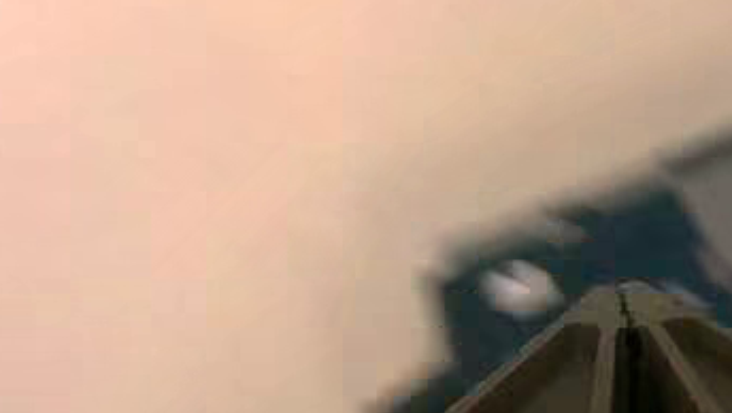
22 cm — is pixel (22, 352) closer than that to the camera? Answer: no
Pixel (167, 109) and pixel (624, 7): distance? [cm] Leave out the unit. Answer: 26.1
Say whether pixel (167, 109) is located less than 30 cm from the camera that shot this. Answer: no
Guess how far pixel (207, 199) is from the lens. [cm] Leave out the unit. Answer: 49.6
So how far away from us is pixel (535, 88) in this picture? [cm] Leave out the unit. Answer: 49.9
What's the z-distance of pixel (247, 345) from the camera? [cm] Leave out the unit. Answer: 45.5
Depth of pixel (624, 7) from the viewer? [cm] Leave out the unit. Answer: 51.7
Where along the depth axis is pixel (573, 103), counting from the camera? [cm] Leave out the unit. Answer: 49.2
